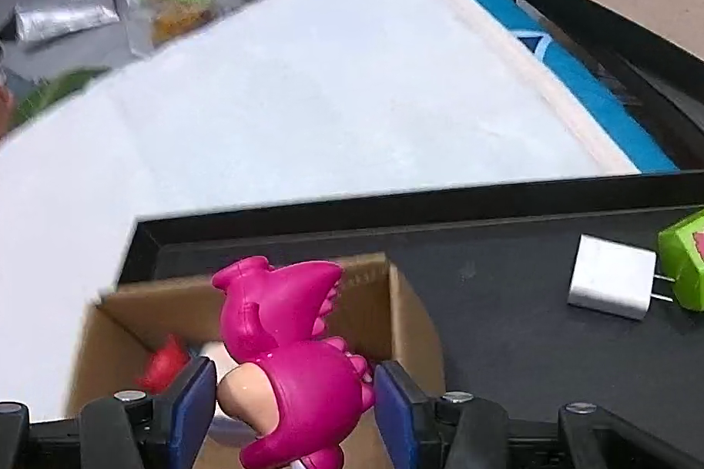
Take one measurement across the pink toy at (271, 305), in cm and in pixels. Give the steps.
Actual size ≈ 3.0 cm
Endpoints: (221, 314), (336, 294)
Size in the image = √((336 - 221)² + (314 - 294)²) = 117 px
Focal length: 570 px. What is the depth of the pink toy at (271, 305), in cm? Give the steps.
Distance from the camera = focal length · actual size / size in the image = 570 · 3.0 / 117 = 14.6 cm
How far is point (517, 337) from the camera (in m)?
0.299
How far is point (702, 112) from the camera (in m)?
0.359
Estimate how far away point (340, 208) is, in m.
0.354
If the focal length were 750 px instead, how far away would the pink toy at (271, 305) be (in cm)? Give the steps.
Distance from the camera = focal length · actual size / size in the image = 750 · 3.0 / 117 = 19.2 cm
